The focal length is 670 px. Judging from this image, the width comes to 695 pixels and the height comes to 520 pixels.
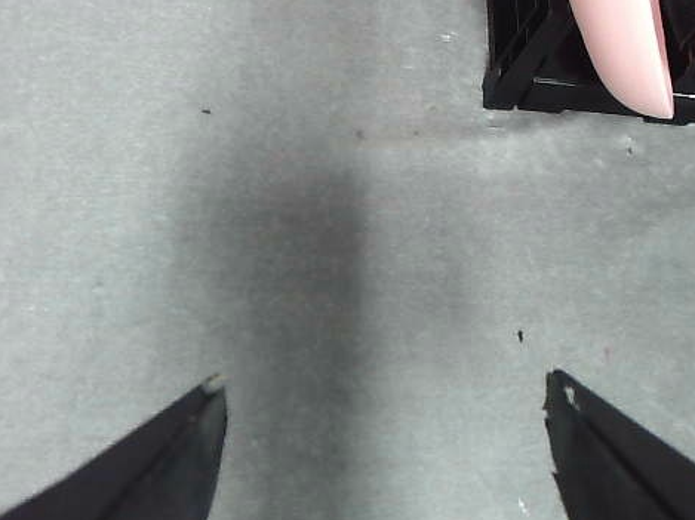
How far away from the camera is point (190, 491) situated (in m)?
0.11

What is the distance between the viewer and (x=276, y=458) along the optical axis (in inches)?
11.13

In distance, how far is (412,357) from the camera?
0.30 metres

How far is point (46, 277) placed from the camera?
0.949 feet

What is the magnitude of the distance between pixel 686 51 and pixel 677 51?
1.0 centimetres

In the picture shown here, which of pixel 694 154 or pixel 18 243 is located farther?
pixel 694 154

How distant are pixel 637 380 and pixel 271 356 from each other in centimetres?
17.1

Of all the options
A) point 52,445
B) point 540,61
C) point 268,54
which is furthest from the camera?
point 268,54

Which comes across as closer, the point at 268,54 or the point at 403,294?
the point at 403,294

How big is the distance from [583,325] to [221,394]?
236 millimetres

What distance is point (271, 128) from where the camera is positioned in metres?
0.32

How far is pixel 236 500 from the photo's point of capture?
0.28 m

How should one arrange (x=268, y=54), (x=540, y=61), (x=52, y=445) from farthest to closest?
(x=268, y=54)
(x=540, y=61)
(x=52, y=445)

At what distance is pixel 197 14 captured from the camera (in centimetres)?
33.1

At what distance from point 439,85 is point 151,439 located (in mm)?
277

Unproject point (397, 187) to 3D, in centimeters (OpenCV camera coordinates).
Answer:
(2.4, -3.5, 32.2)

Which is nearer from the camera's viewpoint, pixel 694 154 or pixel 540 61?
pixel 540 61

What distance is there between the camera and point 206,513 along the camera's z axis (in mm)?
117

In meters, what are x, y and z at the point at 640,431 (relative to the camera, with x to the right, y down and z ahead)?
(0.043, 0.025, 0.097)

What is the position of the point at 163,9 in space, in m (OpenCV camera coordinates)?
(-0.089, -0.122, 0.329)

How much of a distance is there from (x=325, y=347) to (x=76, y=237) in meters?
0.12

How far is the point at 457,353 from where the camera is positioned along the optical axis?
1.000ft

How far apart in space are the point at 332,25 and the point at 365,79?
0.110 feet
